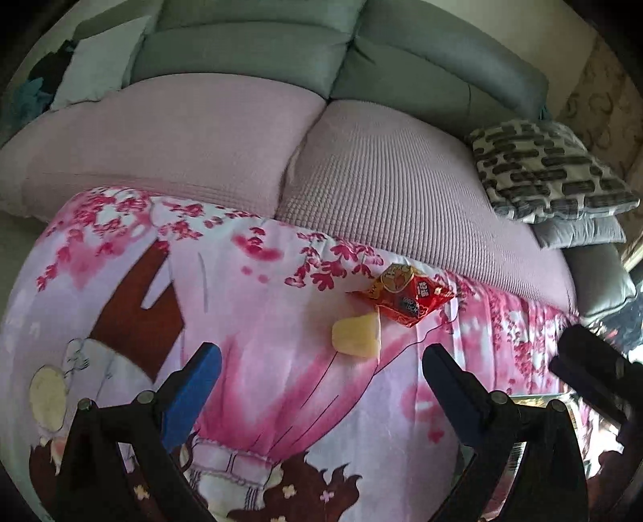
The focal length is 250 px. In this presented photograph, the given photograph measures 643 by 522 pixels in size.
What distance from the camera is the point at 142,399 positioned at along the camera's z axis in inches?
2.44

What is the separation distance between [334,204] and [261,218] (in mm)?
101

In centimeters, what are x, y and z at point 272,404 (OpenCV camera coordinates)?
(-3.5, 9.3, 16.1)

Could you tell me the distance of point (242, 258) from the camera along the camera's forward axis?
0.712ft

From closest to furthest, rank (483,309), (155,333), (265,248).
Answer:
1. (155,333)
2. (265,248)
3. (483,309)

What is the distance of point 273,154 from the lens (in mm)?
356

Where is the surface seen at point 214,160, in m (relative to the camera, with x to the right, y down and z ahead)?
(-0.152, -0.166, 0.303)

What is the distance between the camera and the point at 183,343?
160mm

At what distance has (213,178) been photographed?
291mm

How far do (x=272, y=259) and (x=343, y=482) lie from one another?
0.202 m

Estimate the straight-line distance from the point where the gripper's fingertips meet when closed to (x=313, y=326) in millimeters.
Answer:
72

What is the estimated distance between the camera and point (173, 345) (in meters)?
0.157

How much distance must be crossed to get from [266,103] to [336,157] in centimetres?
25.4

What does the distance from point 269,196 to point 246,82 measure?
462 millimetres

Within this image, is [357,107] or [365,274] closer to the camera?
[365,274]

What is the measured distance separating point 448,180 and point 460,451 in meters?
0.415

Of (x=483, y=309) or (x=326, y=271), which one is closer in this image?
(x=326, y=271)

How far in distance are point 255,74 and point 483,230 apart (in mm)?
726

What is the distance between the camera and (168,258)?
19.3 cm

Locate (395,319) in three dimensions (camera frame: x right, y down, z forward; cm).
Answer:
(6.2, 3.6, 19.6)

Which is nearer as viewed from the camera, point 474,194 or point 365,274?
point 365,274

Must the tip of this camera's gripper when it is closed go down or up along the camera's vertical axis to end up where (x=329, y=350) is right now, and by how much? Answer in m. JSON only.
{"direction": "down", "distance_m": 0.026}

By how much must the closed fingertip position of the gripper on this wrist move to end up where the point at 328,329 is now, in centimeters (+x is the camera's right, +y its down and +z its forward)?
(0.7, 1.0, 7.3)

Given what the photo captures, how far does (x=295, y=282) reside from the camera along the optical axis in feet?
0.716

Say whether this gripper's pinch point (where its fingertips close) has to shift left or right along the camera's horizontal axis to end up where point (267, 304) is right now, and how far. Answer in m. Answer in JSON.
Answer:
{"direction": "left", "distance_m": 0.044}

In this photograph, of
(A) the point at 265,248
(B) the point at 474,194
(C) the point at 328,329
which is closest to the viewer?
(C) the point at 328,329

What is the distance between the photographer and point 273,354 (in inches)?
7.11
